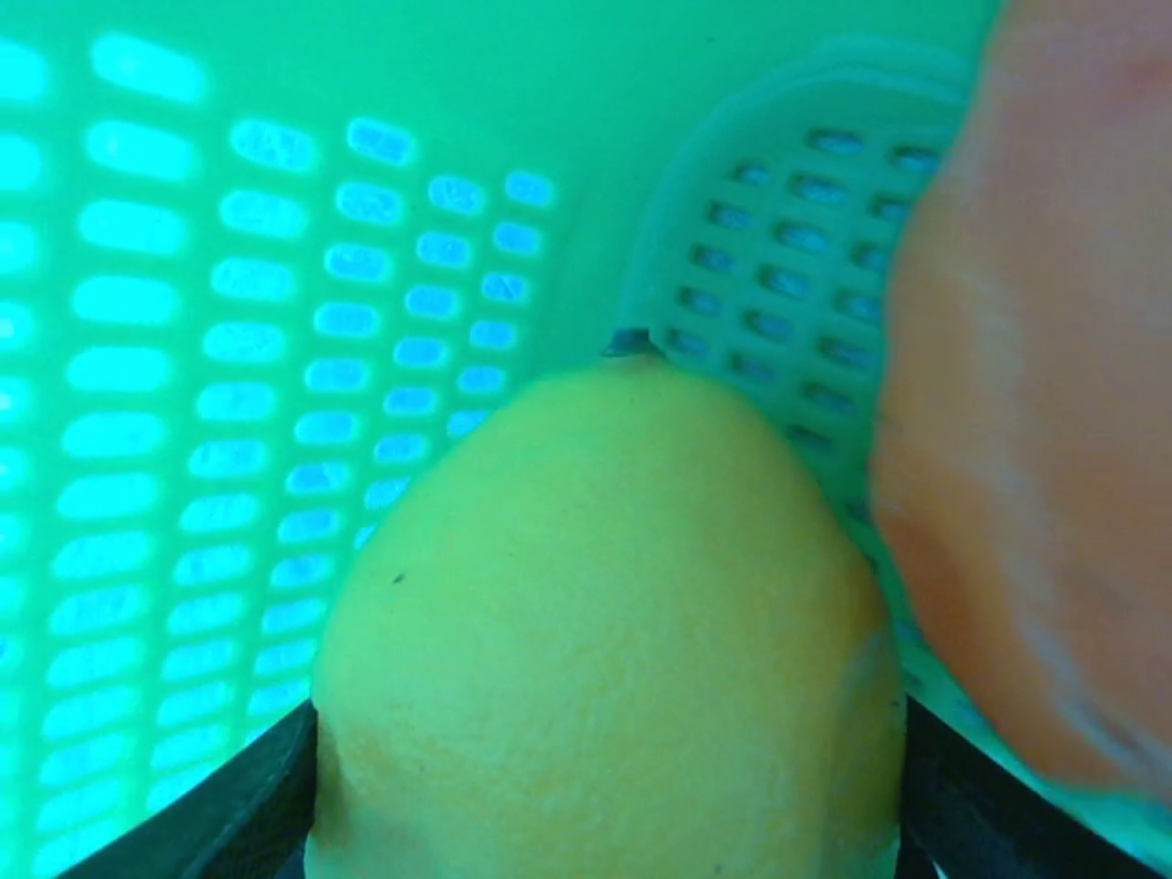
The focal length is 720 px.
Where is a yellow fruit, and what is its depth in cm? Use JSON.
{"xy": [605, 641], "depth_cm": 6.7}
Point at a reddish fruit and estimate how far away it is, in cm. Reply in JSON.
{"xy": [1026, 460], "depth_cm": 8.7}
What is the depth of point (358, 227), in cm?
8.6
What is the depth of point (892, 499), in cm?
9.7
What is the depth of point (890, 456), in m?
0.10
